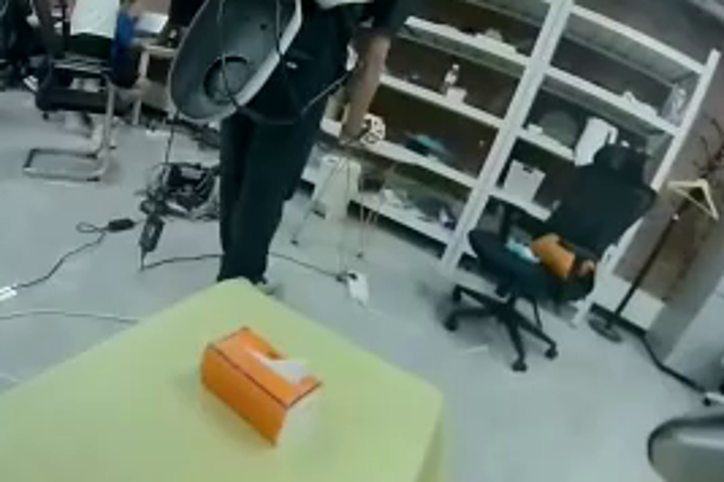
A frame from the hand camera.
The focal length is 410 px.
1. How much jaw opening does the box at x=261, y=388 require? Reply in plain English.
The width of the box at x=261, y=388 is 9.6 cm.
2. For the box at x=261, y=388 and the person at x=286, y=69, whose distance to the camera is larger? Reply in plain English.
Ranking the box at x=261, y=388 and the person at x=286, y=69 by depth, the farther comes out as the person.
